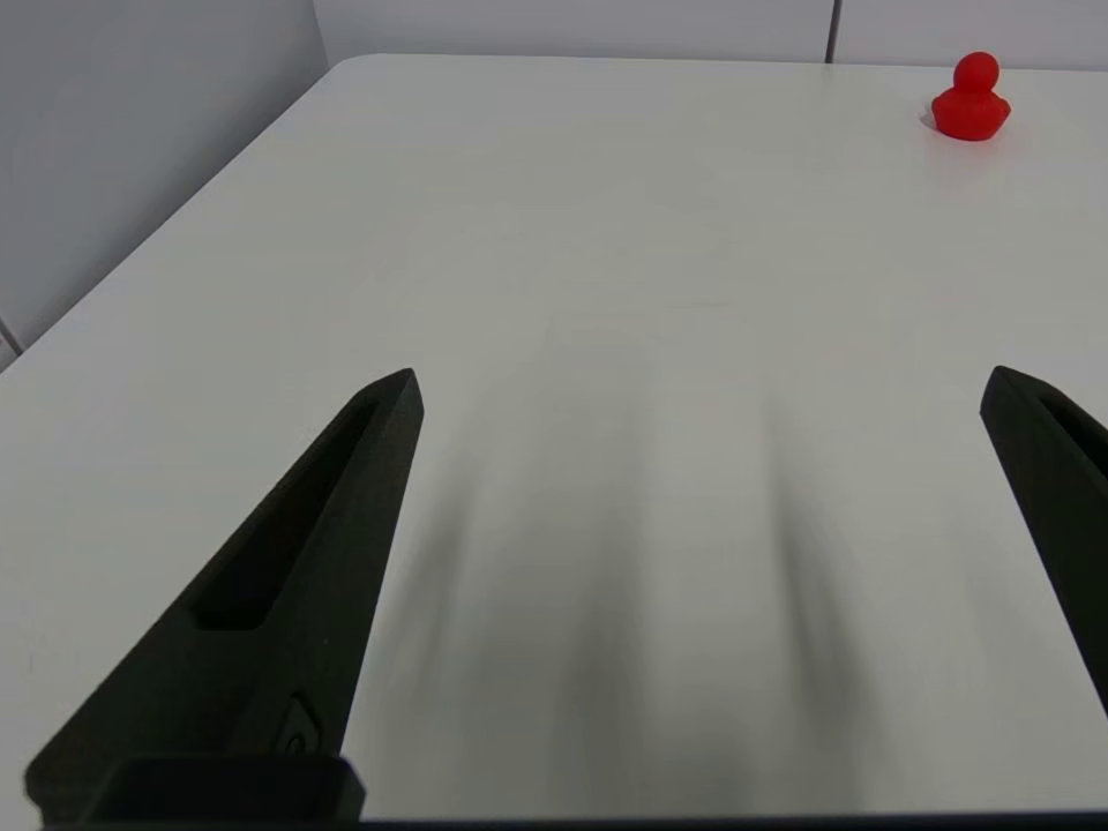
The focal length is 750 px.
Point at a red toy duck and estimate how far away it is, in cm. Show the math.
Pixel: (971, 111)
Edges: (953, 84), (1005, 119)
Size in pixels = √((1005 − 953)² + (119 − 84)²) = 63 px
True size ≈ 3.9 cm
Distance = focal length × true size / size in pixels = 750 × 3.9 / 63 = 46.4 cm
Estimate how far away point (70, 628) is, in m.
0.202
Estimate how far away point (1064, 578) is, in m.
0.100
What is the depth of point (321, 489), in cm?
9.3
